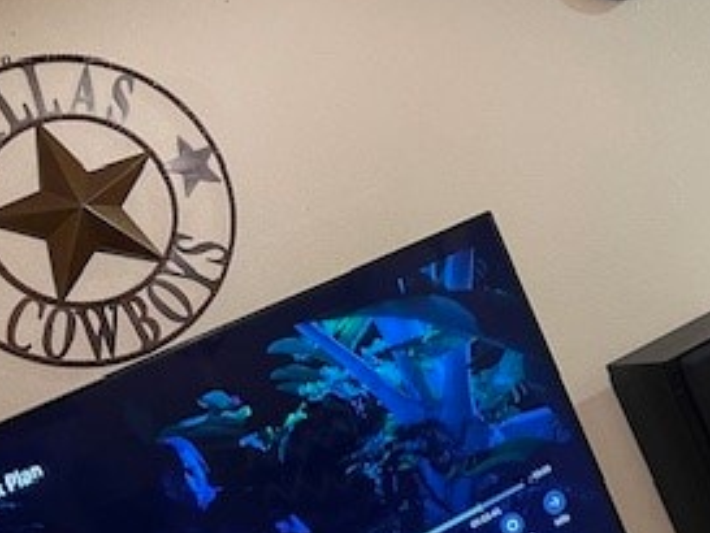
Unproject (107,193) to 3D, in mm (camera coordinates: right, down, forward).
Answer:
(-542, -156, 2726)

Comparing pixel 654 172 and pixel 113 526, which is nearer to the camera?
pixel 113 526

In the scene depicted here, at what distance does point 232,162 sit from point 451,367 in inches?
28.4

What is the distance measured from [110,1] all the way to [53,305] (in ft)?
2.29

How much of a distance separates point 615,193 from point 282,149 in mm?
893

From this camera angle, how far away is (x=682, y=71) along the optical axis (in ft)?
10.5

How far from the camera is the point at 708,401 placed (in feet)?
8.71

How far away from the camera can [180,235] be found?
109 inches

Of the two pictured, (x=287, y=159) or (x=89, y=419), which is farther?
(x=287, y=159)

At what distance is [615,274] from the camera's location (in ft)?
10.1

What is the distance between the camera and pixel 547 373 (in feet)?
8.71

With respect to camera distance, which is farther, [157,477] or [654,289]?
[654,289]

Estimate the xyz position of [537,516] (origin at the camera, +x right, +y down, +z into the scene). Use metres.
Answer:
(0.41, 0.57, 2.60)

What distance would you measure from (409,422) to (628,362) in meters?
0.68

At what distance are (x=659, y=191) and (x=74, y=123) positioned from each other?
4.92 ft

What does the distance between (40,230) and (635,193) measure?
1.50 metres

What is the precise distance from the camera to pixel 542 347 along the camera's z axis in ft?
8.73

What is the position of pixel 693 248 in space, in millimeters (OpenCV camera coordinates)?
(928, -53, 3152)

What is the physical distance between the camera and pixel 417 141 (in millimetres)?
2981

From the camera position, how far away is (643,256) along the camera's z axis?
3.11 metres

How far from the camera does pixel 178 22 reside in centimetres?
283
